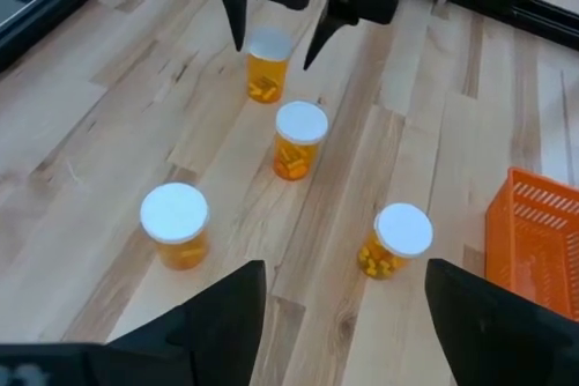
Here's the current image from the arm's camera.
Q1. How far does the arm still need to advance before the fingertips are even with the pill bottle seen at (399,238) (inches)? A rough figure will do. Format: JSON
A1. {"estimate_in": 6}

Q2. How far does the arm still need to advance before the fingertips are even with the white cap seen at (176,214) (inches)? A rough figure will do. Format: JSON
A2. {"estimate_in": 6}

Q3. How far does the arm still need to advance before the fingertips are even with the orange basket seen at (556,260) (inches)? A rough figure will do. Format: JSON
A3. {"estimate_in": 10}

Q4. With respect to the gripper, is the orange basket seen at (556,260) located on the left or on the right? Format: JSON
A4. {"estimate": "right"}

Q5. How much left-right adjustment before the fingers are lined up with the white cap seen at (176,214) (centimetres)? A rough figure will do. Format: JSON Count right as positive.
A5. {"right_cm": -11}

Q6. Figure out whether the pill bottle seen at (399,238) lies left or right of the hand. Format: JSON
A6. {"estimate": "right"}

